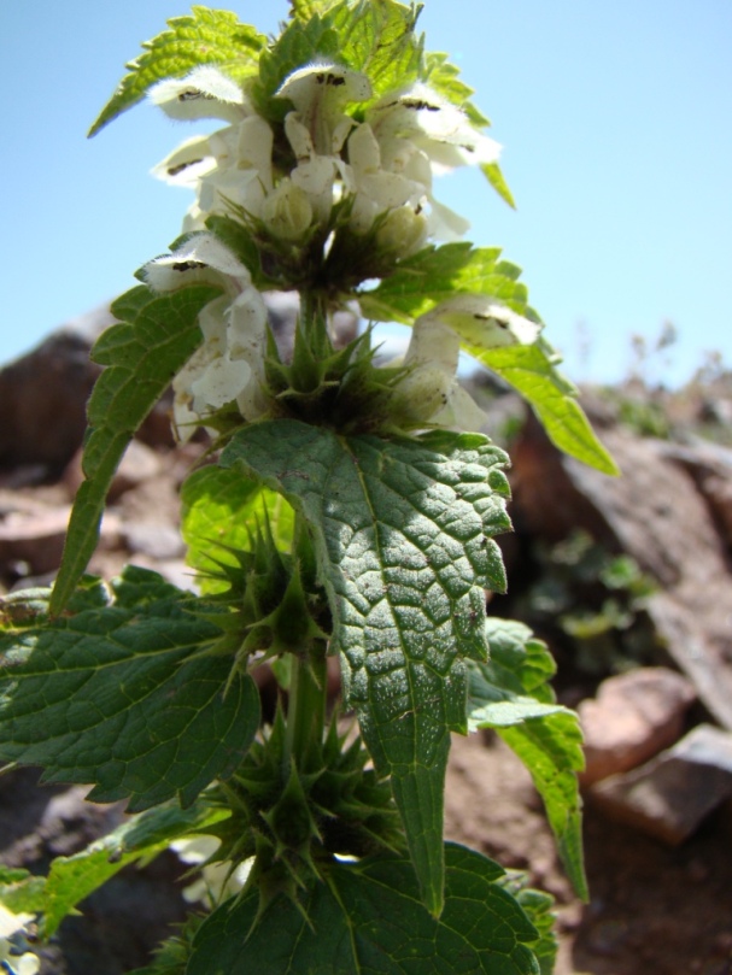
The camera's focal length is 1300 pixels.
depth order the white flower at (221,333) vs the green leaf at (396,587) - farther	The white flower.
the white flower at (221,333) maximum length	2.2cm.
